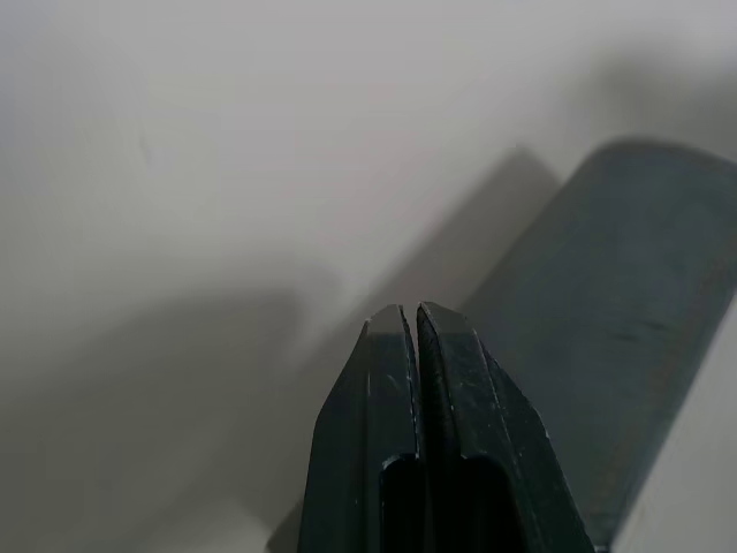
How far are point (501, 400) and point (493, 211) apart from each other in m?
0.101

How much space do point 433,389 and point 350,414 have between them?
1.4 cm

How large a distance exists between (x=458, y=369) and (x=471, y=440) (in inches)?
0.50

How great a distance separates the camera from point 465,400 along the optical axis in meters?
0.065

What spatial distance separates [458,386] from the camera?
0.067m

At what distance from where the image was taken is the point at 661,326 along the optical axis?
114 mm

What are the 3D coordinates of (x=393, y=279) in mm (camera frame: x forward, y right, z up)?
(138, 7, 0)

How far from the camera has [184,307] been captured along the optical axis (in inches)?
4.53

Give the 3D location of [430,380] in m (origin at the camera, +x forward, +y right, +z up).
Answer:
(0.073, 0.010, -0.016)

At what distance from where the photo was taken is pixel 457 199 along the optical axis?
15.4 centimetres

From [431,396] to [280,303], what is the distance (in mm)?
64

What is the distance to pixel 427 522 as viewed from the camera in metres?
0.065

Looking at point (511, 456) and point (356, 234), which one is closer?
point (511, 456)

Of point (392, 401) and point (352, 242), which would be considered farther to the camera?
point (352, 242)

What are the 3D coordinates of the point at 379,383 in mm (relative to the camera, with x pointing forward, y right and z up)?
(68, 1, -16)

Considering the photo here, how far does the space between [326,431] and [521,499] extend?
27 mm

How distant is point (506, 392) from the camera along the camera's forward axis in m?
0.068

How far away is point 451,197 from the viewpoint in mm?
154

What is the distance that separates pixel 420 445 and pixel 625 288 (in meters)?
0.089

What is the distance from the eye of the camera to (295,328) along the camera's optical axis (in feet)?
0.406

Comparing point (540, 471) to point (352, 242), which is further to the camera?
point (352, 242)
